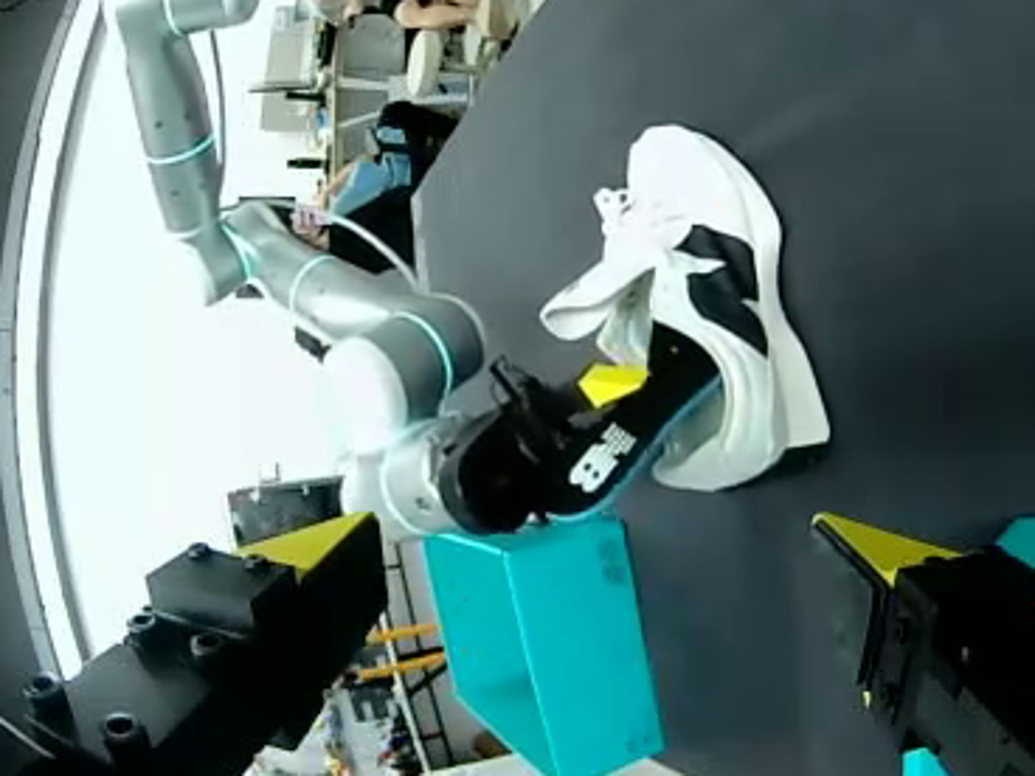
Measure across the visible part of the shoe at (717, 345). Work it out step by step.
Real span ≈ 23.5 cm
Endpoints: (606, 192), (792, 447)
Apparent span = √((792 − 606)² + (447 − 192)²) = 316 px
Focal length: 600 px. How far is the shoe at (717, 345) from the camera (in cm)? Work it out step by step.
Distance = focal length × real span / apparent span = 600 × 23.5 / 316 = 44.6 cm
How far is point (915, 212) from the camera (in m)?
0.328
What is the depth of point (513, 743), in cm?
59.5
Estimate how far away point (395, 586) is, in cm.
290.8
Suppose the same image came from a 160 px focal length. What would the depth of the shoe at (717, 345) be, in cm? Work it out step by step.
Distance = focal length × real span / apparent span = 160 × 23.5 / 316 = 11.9 cm
